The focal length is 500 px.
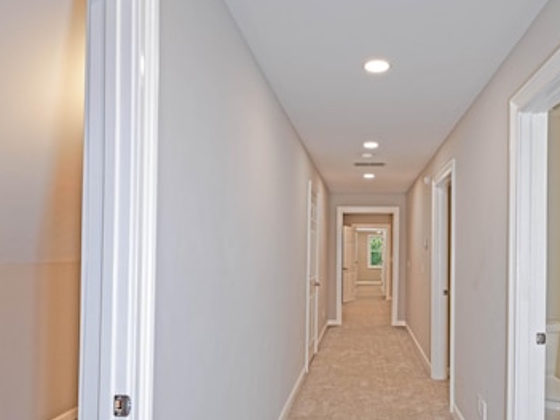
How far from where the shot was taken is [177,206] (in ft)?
5.42

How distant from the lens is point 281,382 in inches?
143

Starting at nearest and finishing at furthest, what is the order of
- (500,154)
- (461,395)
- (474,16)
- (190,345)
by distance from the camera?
(190,345)
(474,16)
(500,154)
(461,395)

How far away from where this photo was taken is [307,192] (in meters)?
5.16

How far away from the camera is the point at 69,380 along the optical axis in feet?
12.6

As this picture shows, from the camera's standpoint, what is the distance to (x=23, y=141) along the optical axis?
233cm

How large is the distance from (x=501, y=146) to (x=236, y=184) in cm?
141

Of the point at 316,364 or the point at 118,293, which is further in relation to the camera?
the point at 316,364

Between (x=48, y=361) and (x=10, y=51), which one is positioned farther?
(x=48, y=361)

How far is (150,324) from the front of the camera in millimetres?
1397

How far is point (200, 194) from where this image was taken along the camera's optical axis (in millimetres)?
1871

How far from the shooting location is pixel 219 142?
6.97 feet

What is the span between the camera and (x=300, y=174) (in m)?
4.70

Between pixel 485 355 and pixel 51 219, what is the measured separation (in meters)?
2.59

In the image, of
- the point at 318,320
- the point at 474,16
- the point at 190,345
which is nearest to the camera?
the point at 190,345

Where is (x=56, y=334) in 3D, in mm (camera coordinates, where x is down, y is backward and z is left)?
(874, -3668, 1523)

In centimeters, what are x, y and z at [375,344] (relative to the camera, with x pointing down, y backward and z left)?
(187, -679, -134)

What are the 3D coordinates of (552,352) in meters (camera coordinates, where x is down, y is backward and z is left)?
(0.92, -3.02, -1.78)

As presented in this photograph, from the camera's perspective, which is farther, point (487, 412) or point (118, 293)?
point (487, 412)

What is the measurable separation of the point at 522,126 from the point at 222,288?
5.08 ft

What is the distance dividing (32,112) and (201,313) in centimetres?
110

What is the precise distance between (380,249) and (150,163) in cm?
1711

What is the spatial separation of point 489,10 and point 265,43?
106cm
